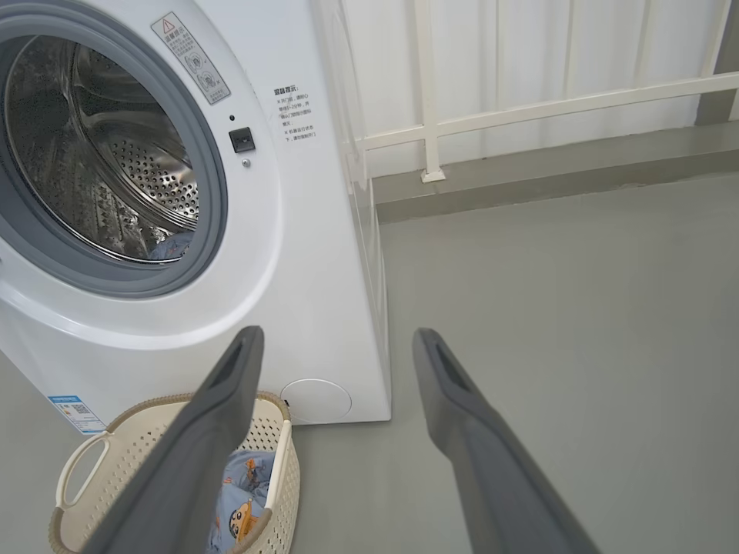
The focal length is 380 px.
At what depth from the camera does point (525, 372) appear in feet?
1.982

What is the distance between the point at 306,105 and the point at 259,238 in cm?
15.1

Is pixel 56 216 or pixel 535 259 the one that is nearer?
pixel 56 216

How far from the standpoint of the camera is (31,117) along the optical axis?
0.446m

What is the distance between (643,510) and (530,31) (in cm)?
103.6

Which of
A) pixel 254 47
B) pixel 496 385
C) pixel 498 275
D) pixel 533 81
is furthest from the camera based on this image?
pixel 533 81

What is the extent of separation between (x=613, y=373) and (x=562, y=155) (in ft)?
2.628

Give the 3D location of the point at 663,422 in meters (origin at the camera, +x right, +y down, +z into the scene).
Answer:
(0.369, 0.183, 0.507)

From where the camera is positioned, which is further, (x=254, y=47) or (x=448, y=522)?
(x=448, y=522)

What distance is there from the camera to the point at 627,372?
579 millimetres

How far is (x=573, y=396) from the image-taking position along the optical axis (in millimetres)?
558

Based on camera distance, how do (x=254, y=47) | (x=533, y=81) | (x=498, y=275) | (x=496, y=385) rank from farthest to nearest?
1. (x=533, y=81)
2. (x=498, y=275)
3. (x=496, y=385)
4. (x=254, y=47)

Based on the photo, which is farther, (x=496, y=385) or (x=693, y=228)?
(x=693, y=228)

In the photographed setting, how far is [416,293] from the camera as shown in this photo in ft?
2.685

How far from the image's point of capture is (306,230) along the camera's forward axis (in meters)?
0.379

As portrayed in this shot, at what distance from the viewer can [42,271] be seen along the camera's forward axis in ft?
1.401

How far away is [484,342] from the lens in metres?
0.671

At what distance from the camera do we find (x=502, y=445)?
0.068m

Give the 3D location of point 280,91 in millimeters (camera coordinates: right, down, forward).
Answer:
(-74, -156, 308)

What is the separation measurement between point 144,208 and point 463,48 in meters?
0.868

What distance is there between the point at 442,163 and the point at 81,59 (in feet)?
3.176

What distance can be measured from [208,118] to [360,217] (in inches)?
7.52

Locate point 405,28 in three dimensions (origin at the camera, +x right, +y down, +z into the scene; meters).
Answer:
(0.085, -0.594, 0.905)
